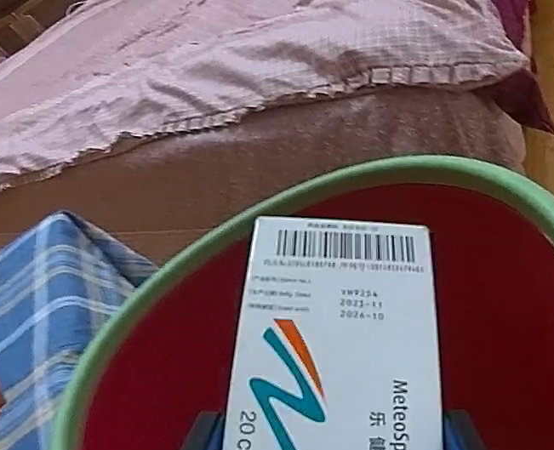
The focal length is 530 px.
i need the depth for the white capsule box at [338, 390]
A. 4.4 inches B. 1.2 inches C. 2.2 inches D. 0.6 inches
A
Which is at a greater distance from the camera, the surface at [48, 154] or the surface at [479, 147]?
A. the surface at [48, 154] B. the surface at [479, 147]
A
From the camera, how far is the surface at [346, 20]?
A. 14.7 inches B. 27.0 inches C. 8.0 inches
B
How far off is the surface at [121, 438] from whoever took this picture?
A. 9.4 inches B. 4.3 inches
A
quick q: the surface at [52, 227] farther from cam than the surface at [424, 218]?
A. Yes B. No
A
From the surface at [346, 20], how far is the white capsule box at [338, 390]?
A. 14.7 inches B. 26.2 inches C. 46.4 inches
B
Less than 13 inches from the camera: is that where the surface at [302, 121] is?
A. No B. Yes
A
